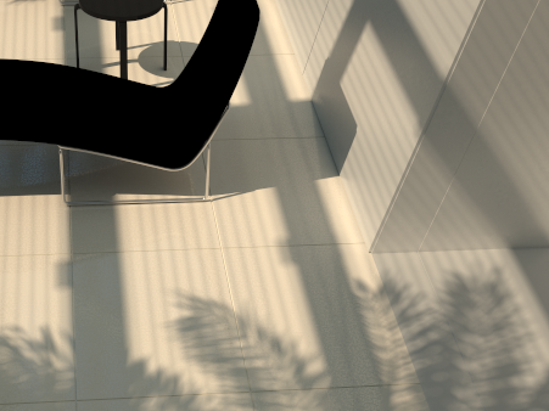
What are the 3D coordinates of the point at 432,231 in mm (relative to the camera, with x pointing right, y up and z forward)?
(857, -153, 5905)

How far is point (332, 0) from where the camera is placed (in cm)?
721

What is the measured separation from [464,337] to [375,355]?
19.4 inches

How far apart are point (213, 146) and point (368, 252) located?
135 centimetres

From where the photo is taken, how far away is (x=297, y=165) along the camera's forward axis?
21.7 feet

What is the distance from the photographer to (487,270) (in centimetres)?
588

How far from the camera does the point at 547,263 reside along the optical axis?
5.98m

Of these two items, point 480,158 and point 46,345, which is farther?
point 480,158

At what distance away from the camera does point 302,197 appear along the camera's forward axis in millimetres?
6334

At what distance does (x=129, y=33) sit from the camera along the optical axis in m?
7.94

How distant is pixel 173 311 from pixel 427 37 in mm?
1910

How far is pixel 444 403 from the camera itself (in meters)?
4.99

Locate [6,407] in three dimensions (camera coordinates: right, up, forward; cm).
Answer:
(-123, -92, 472)

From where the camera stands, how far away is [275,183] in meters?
6.44

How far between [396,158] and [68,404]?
2201 mm

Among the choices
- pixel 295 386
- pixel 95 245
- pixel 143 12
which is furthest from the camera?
pixel 143 12

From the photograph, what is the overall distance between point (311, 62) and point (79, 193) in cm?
205

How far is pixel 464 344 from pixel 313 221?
1228 millimetres

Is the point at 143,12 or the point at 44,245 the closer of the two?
the point at 44,245

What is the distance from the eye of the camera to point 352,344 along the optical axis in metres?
5.28

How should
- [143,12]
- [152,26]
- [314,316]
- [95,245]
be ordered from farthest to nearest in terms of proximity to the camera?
1. [152,26]
2. [143,12]
3. [95,245]
4. [314,316]

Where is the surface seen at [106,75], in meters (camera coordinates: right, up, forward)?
(-1.04, 0.79, 6.66)

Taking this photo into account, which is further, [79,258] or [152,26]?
[152,26]
